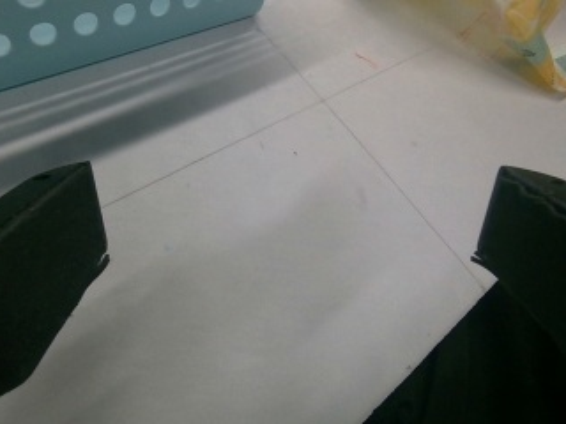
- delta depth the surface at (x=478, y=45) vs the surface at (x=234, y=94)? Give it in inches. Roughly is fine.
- About 3 inches.
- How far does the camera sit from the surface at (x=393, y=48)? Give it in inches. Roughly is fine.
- About 8 inches.
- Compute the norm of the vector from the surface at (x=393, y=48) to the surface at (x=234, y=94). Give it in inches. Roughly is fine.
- About 4 inches.
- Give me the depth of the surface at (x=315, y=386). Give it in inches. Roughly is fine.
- About 5 inches.
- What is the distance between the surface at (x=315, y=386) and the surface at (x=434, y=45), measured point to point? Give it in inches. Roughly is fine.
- About 8 inches.
